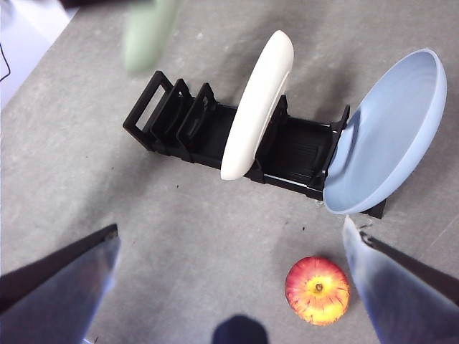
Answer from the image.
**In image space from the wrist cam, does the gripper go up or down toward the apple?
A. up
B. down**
B

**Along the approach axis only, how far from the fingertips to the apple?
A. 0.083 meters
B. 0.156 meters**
B

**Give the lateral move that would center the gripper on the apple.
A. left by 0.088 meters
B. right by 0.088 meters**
B

